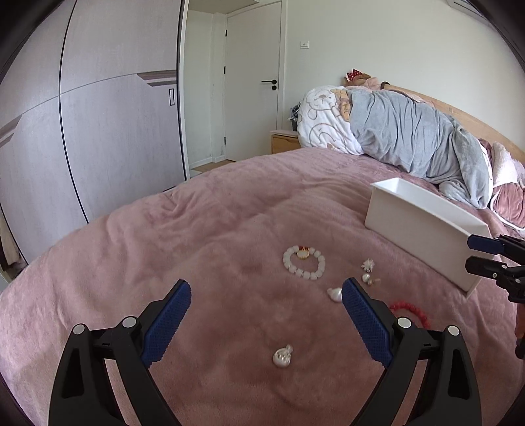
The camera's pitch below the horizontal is 33°.
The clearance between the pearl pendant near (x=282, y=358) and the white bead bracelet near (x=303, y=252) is 10 cm.
